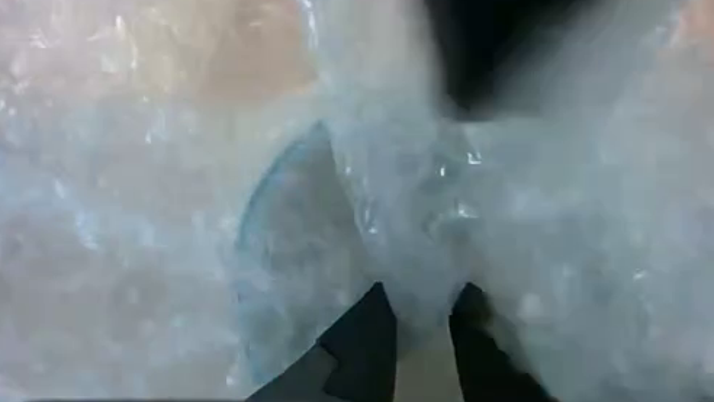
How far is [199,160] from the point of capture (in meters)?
0.207

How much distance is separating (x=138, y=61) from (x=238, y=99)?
49 mm

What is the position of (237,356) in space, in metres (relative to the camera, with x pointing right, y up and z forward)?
(-0.046, -0.059, 0.179)

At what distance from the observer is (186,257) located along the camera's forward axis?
19.1 cm

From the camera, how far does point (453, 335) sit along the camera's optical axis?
0.313 feet

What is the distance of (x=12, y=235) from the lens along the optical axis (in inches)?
7.37

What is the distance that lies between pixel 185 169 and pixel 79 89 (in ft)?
0.199

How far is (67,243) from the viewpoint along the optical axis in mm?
189

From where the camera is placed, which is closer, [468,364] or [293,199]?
[468,364]

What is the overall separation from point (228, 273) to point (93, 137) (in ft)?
0.278

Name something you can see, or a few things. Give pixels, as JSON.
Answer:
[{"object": "bubble wrap", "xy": [414, 267]}]

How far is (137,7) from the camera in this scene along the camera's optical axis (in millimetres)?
225

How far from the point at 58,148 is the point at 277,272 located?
0.106 metres

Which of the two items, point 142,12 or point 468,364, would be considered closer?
point 468,364

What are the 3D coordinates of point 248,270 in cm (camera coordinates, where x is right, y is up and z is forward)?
(-4.3, -2.8, 18.8)

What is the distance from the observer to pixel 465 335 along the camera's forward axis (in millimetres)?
87

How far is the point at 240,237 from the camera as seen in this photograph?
0.633ft
